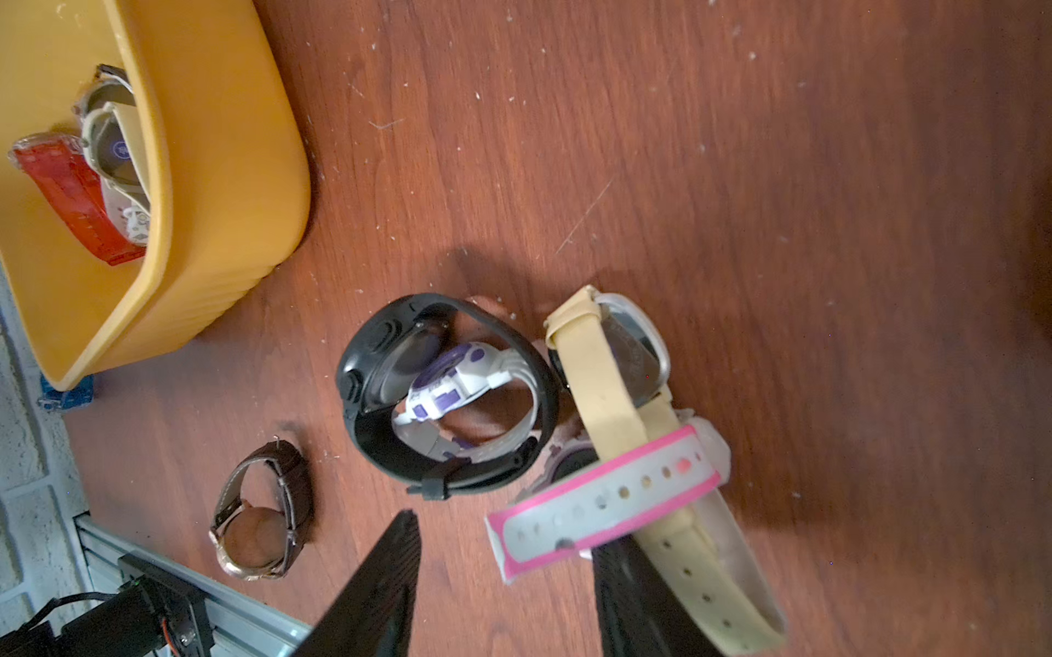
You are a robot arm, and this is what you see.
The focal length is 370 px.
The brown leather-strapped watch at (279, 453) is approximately 0.05m in width.
